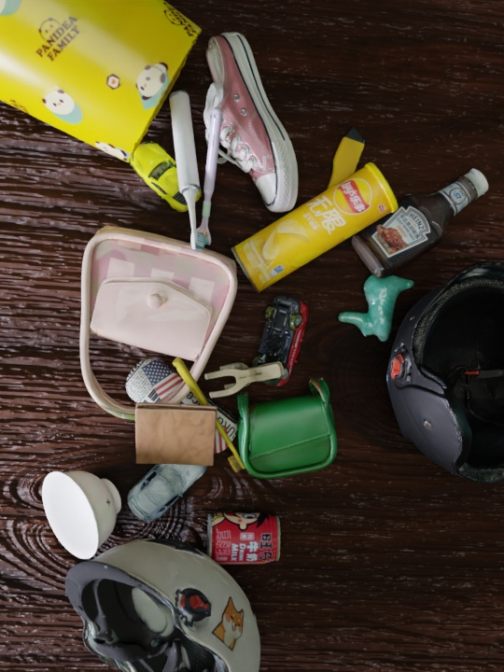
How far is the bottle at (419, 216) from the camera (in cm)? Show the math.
Opposite edges: (363, 263), (481, 172)
True size parallel to the image plane: about 20.0 cm
Size in the image = sqrt((481 - 363)^2 + (263 - 172)^2) = 149 px
Focal length: about 860 px
Depth = focal length * true size / size in the image = 860 * 20.0 / 149 = 115.4 cm
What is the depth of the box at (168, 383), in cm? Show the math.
Opposite edges: (131, 369), (236, 439)
True size parallel to the image plane: about 16.6 cm
Size in the image = sqrt((236 - 131)^2 + (439 - 369)^2) = 126 px
Depth = focal length * true size / size in the image = 860 * 16.6 / 126 = 113.3 cm
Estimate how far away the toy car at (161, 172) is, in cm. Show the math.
Opposite edges: (131, 153), (187, 209)
True size parallel to the image plane: about 10.2 cm
Size in the image = sqrt((187 - 131)^2 + (209 - 153)^2) = 79 px
Depth = focal length * true size / size in the image = 860 * 10.2 / 79 = 111.0 cm
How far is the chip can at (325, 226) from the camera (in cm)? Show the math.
Opposite edges: (242, 271), (387, 182)
True size parallel to the image plane: about 22.0 cm
Size in the image = sqrt((387 - 242)^2 + (271 - 182)^2) = 170 px
Depth = focal length * true size / size in the image = 860 * 22.0 / 170 = 111.3 cm
